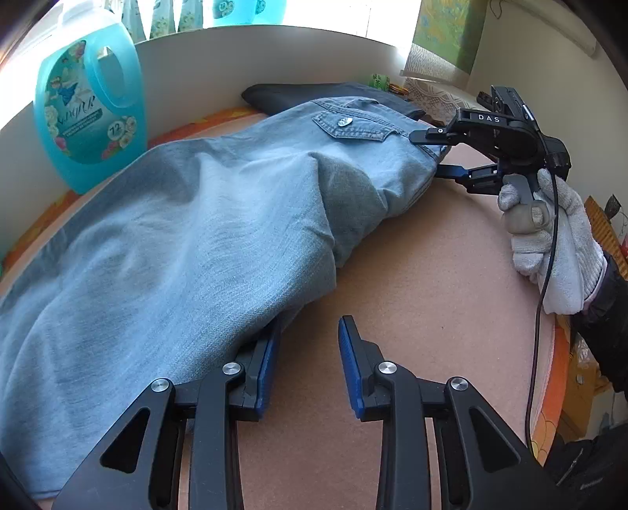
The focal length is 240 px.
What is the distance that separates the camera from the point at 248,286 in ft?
0.356

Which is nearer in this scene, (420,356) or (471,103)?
(420,356)

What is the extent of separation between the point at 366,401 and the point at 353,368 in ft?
0.052

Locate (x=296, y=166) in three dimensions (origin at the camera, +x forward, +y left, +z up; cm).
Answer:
(15.0, 0.9, 6.2)

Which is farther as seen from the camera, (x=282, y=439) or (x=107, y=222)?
(x=107, y=222)

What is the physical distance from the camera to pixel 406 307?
0.162 metres

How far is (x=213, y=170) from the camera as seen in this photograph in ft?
0.666

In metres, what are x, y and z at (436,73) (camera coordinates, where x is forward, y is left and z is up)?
(0.828, -0.646, 0.960)

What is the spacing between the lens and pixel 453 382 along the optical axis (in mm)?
65

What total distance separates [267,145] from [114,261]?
0.205 m

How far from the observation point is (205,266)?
0.400 feet

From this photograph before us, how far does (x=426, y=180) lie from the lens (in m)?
0.211

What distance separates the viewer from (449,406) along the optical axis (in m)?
0.057

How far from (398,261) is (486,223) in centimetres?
16.8

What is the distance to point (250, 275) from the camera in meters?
0.114

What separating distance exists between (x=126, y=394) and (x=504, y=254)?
0.362 m

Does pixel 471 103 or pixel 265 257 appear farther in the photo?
pixel 471 103

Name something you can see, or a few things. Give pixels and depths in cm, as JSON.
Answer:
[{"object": "tan table", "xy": [431, 283], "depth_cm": 17.8}]
